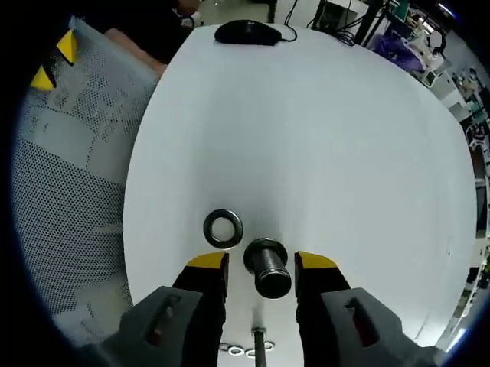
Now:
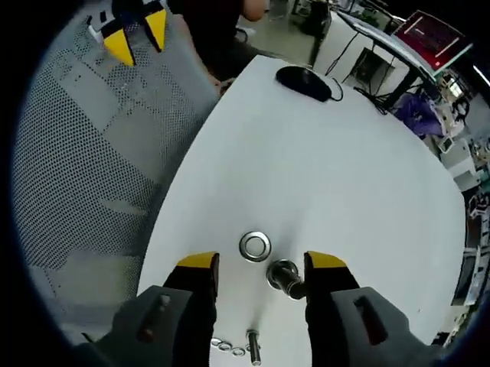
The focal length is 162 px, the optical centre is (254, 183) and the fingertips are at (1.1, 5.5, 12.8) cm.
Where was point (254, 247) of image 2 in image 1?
[221, 230]
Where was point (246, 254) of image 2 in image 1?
[212, 239]
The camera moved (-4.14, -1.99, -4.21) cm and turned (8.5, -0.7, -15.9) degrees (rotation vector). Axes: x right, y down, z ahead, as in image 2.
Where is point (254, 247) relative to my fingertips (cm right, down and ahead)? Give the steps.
In image 1: (221, 230)
Lens distortion: small
With the camera's turn undone = (221, 230) rotated by (-8.5, 0.7, 15.9) degrees = (206, 246)
Parallax in x = 206 - 254 = -48 px
Pixels from centre = 206 - 254 = -48 px
Depth = (focal length · move right - pixels from centre · move ahead) / parallax = (162 · (-4.14) - (-48) · (-4.21)) / (-48) = (-670.68 - 202.08) / (-48) = -872.76 / (-48) = 18.2 cm
Right of the camera ≈ 0.0 cm
Down from the camera ≈ 7.6 cm
Offset = (right, down, depth) - fingertips = (0.0, 7.6, 18.2) - (1.1, 5.5, 12.8) = (-1.1, 2.1, 5.4) cm
Between the fingers? no
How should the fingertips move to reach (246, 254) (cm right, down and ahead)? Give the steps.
In image 1: (212, 239)
Lens distortion: small
With the camera's turn undone = (212, 239) rotated by (-8.5, 0.7, 15.9) degrees = (194, 252)
Parallax in x = 194 - 246 = -52 px
Pixels from centre = 194 - 254 = -60 px
Depth = (focal length · move right - pixels from centre · move ahead) / parallax = (162 · (-4.14) - (-60) · (-4.21)) / (-52) = (-670.68 - 252.6) / (-52) = -923.28 / (-52) = 17.8 cm
Right of the camera ≈ -0.9 cm
Down from the camera ≈ 8.4 cm
Offset = (right, down, depth) - fingertips = (-0.9, 8.4, 17.8) - (1.1, 5.5, 12.8) = (-2.0, 2.9, 5.0) cm
Between the fingers? no
